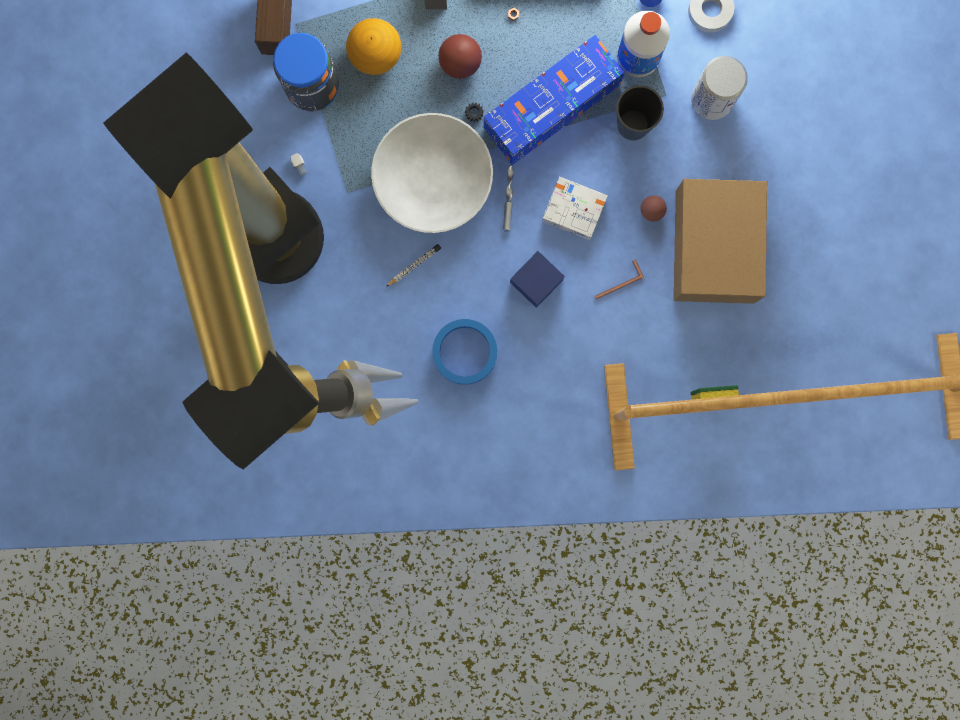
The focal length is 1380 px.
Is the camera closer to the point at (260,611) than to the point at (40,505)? Nope.
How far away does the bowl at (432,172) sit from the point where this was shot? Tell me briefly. About 2.1 meters from the camera.
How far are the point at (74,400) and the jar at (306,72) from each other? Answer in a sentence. It comes to 0.6 meters.
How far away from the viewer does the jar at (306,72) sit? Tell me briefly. 2.0 meters from the camera.
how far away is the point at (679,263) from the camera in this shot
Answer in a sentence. The depth is 2.1 meters.
